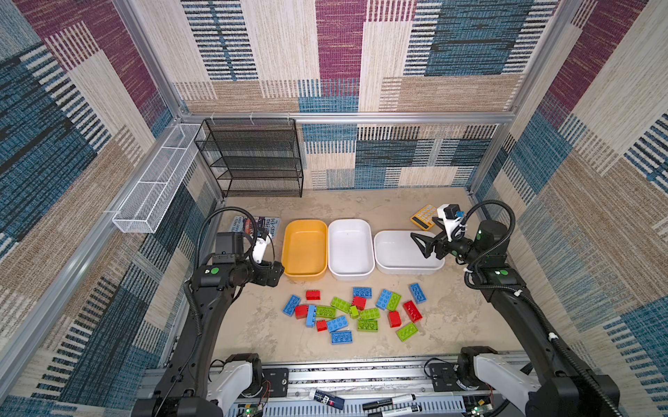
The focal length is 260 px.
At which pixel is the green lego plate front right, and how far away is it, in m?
(408, 331), 0.830 m
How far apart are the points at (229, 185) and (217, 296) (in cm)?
75.7
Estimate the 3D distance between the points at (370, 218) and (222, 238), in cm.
66.8
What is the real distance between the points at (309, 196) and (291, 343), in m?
0.637
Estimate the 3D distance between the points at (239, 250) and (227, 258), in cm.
3.8
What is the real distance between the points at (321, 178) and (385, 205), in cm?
32.0
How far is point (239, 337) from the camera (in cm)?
83.0
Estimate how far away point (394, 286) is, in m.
0.933
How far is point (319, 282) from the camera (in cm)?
95.3
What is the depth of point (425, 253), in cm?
71.3
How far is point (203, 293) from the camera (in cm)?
49.7
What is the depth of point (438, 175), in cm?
124.0
